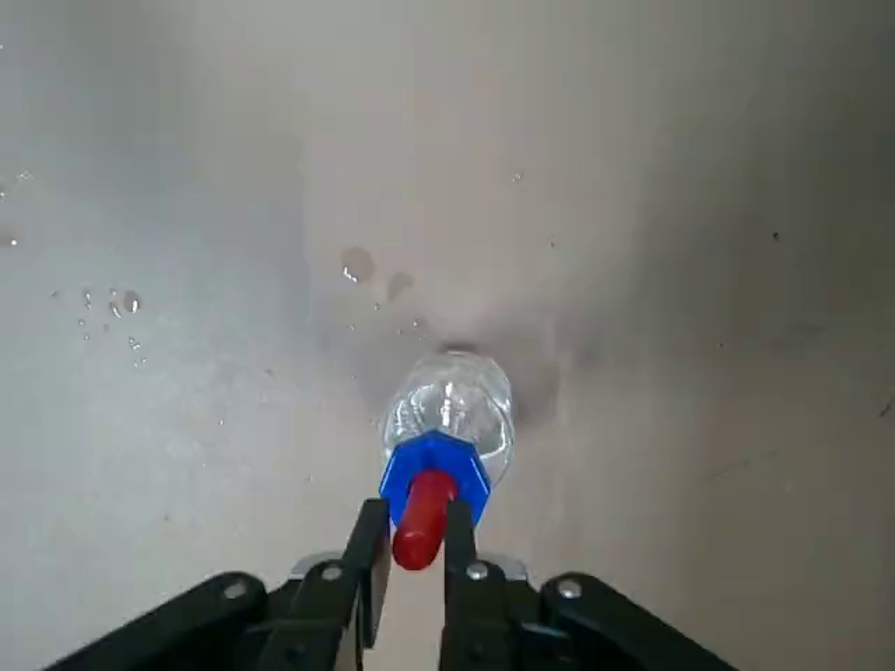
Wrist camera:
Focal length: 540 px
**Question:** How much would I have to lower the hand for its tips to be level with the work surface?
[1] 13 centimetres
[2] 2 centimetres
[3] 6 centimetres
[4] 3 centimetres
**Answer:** 1

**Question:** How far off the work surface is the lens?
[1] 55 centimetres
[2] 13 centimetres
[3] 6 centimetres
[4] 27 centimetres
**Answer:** 4

